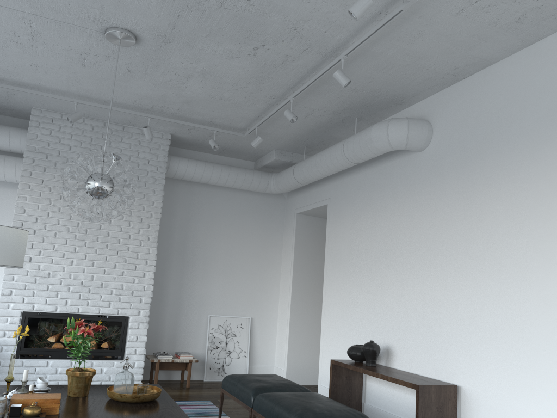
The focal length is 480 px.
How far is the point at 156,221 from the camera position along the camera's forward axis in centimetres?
615

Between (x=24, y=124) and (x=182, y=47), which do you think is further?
(x=24, y=124)

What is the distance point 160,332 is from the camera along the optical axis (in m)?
6.55

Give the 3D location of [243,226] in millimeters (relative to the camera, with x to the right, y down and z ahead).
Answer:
(-527, 257, 7242)

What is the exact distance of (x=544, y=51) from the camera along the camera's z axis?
140 inches

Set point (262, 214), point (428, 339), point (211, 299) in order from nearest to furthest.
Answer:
point (428, 339), point (211, 299), point (262, 214)

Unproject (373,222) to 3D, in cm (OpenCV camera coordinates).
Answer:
(104, 15, 529)

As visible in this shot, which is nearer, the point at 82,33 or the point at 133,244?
the point at 82,33

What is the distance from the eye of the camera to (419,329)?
14.4 feet

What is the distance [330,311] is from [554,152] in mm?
3263

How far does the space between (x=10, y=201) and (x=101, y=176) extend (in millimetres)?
3265

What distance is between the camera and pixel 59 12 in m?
3.70

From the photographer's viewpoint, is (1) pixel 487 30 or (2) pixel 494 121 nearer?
(1) pixel 487 30

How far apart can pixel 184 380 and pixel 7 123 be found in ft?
13.4

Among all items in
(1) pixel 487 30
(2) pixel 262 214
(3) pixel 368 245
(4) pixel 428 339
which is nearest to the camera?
(1) pixel 487 30

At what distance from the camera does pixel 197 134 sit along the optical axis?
6.33 meters

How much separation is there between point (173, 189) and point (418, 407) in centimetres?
450

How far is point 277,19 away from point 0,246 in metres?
2.41

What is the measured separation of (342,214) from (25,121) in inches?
167

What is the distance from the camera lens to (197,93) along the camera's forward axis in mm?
5023

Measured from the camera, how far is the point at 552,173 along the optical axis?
11.0 ft

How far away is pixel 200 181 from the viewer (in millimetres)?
6692

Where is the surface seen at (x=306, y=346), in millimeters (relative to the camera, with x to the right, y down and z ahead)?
(404, 1987, 6952)
